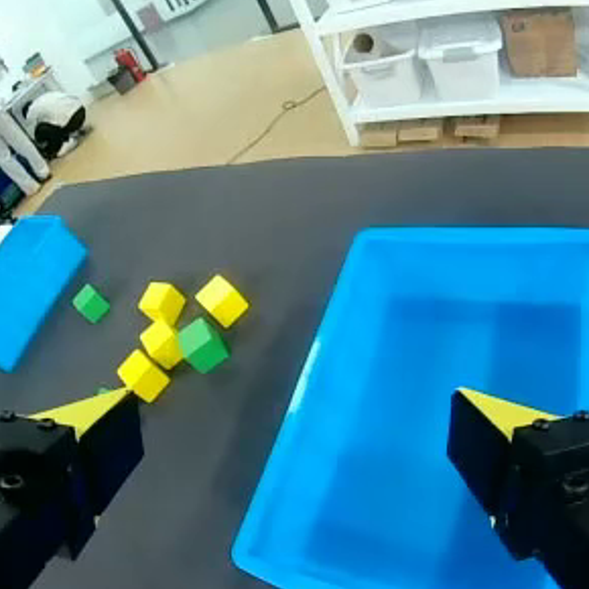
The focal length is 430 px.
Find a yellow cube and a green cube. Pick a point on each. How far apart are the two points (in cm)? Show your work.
Yellow cube: pixel (226, 305), depth ≈ 37.3 cm
Green cube: pixel (204, 350), depth ≈ 34.4 cm
Gap in the image plane ≈ 3.7 cm
Depth gap = 37.3 - 34.4 = 2.9 cm
Total distance = √(gap in the image plane² + depth gap²) = √(3.7² + 2.9²) = 4.7 cm
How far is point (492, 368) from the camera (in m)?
0.261
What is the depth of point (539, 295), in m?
0.269
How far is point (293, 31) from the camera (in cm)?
309.9
